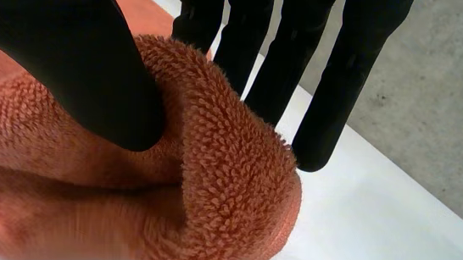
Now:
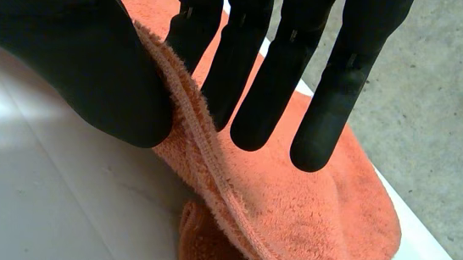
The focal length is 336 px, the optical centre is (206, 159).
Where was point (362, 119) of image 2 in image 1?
[385, 131]
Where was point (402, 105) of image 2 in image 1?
[420, 113]
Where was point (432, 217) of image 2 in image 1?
out of view
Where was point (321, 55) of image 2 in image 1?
hidden
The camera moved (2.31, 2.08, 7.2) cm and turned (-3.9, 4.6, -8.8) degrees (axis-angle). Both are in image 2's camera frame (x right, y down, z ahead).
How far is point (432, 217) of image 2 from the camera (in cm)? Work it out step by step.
Match in image 1: out of view, so can't triangulate
Depth: about 54.0 cm
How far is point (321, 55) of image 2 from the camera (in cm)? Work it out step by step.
Match in image 1: hidden, so can't triangulate
Depth: about 57.8 cm
